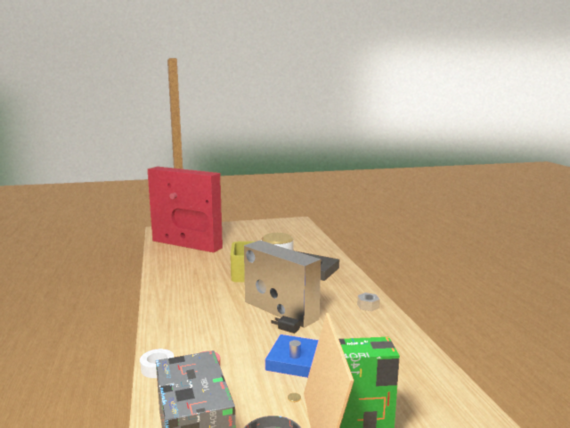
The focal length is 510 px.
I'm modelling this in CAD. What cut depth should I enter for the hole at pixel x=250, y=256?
0.012 m
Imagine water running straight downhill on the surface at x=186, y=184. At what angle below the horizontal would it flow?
90 deg
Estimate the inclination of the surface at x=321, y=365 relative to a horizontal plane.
77 deg
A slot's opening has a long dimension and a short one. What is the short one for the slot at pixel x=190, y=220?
0.054 m
